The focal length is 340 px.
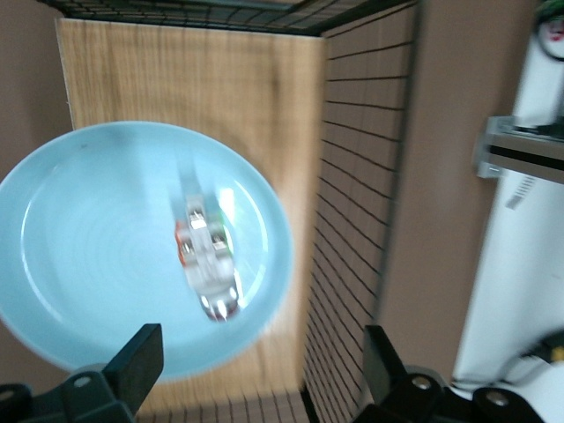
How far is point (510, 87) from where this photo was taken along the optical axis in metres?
0.420

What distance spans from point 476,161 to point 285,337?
345mm

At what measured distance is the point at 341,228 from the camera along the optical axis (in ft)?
0.721

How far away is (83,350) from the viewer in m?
0.218

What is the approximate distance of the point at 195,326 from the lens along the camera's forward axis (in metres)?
0.239

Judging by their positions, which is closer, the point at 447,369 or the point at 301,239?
the point at 301,239

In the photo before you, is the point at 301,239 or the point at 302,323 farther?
the point at 302,323

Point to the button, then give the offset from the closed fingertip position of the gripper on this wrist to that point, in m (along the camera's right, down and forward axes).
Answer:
[208, 256], offset (-0.038, -0.036, 0.053)

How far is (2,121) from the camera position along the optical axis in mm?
317

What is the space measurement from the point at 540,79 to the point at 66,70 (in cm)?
51.2

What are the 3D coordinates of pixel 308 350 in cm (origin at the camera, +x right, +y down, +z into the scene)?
(2.1, 11.7, 29.5)

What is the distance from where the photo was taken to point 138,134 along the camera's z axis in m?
0.185

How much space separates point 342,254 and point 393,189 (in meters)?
0.066

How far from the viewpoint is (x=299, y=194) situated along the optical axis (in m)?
0.240

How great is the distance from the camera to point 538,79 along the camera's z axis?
427mm

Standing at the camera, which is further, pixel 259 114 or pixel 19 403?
pixel 259 114

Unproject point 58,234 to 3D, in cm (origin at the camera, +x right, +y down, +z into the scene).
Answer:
(-13.6, 1.2, 20.4)

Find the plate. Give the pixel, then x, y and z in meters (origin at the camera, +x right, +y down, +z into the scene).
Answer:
(79, 264), at (-0.129, 0.031, 0.213)

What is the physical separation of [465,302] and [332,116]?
0.454m
